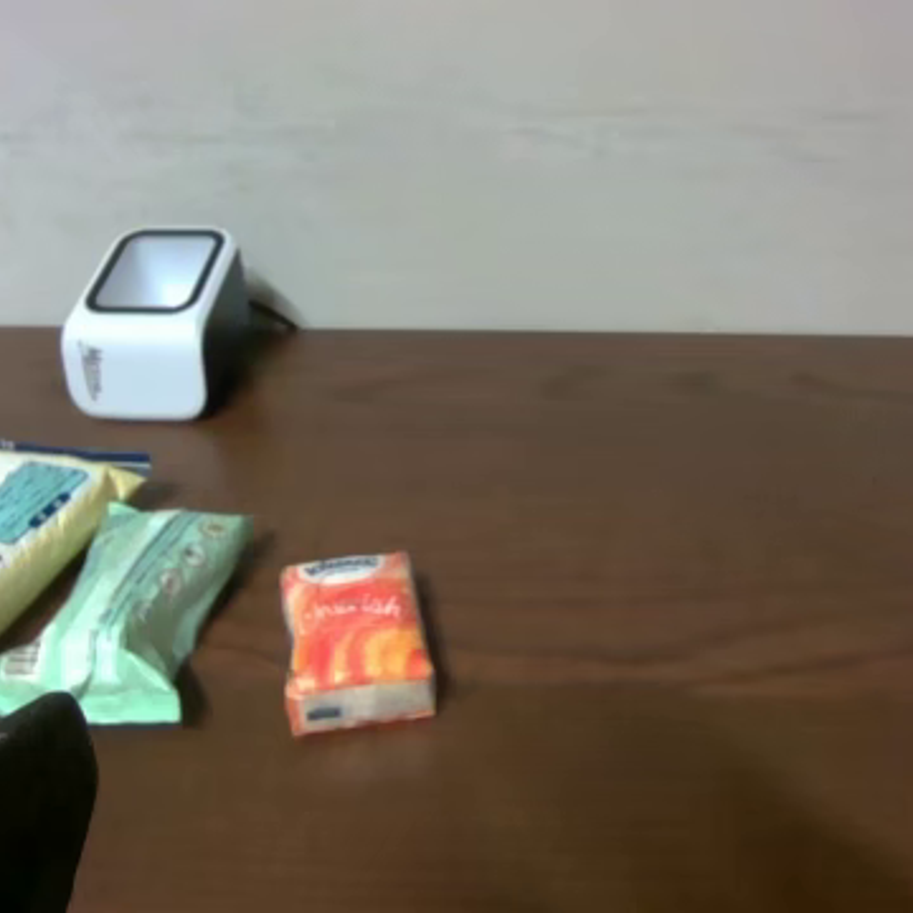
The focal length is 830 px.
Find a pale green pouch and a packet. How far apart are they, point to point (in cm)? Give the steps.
Pale green pouch: at (117, 642), depth ~ 29.2 cm
Packet: at (358, 663), depth ~ 29.0 cm
Offset in the image plane ~ 8.7 cm
Depth offset = 29.2 - 29.0 = 0.2 cm
Straight-line distance = sqrt(offset in the image plane**2 + depth offset**2) = sqrt(8.7**2 + 0.2**2) = 8.7 cm
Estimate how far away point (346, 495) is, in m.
0.433
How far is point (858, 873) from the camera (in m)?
0.250
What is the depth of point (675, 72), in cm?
51.7
